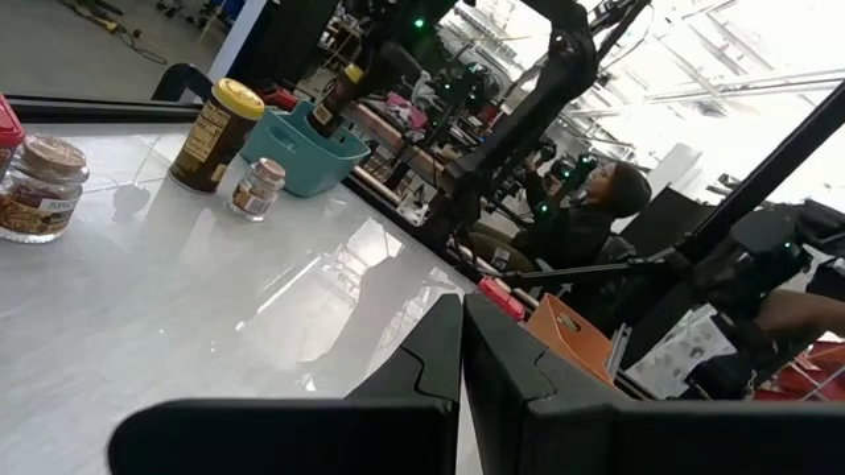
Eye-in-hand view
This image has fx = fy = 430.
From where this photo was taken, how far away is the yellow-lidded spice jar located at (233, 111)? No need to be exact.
About 40 centimeters
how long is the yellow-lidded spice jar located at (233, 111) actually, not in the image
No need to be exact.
About 12 centimeters
